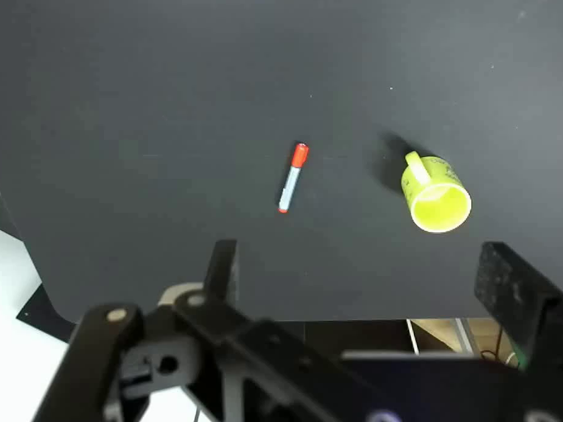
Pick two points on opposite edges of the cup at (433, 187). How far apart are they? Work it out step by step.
True span: about 12.0 cm
Edge pixels: (424, 157), (448, 230)
Span in pixels = sqrt((448 - 424)^2 + (230 - 157)^2) = 77 px
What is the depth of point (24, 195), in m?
0.820
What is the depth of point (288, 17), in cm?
62.8
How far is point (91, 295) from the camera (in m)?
0.949
